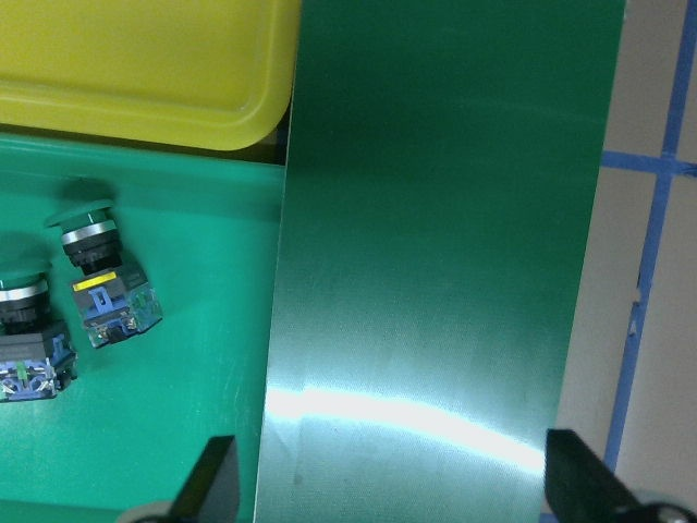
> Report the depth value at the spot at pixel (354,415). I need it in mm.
Roughly 254 mm.
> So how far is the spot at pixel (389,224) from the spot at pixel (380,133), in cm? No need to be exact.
They're about 4 cm apart.
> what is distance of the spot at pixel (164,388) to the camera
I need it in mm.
318 mm.
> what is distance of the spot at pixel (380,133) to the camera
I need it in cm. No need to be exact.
The camera is 24 cm from the spot at pixel (380,133).
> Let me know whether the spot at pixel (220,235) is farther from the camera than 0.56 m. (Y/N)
N
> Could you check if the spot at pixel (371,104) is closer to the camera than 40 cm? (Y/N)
Y
